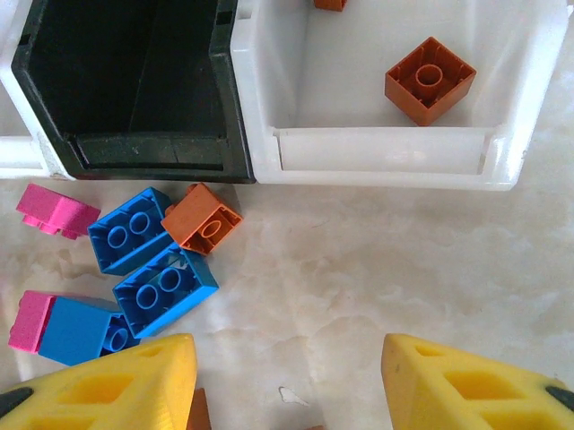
Input: Is the black tray at (134, 81) nearer the camera than the orange brick at (430, 81), or is it the reverse?
Output: the orange brick
Input: Which would the camera see as farther away: point (257, 314) or point (458, 175)?
Output: point (257, 314)
Input: Point (150, 246) and point (572, 270): which is further from the camera?
Output: point (150, 246)
Input: I'd like to know which is nearer the camera: point (230, 223) or point (553, 338).
Output: point (553, 338)
Input: Estimate the camera's range to the blue brick at (166, 288). A rough figure will do.
Output: 190 millimeters
Input: Determine whether point (396, 168) is positioned at a distance of less than 90 millimeters from the camera.
Output: no
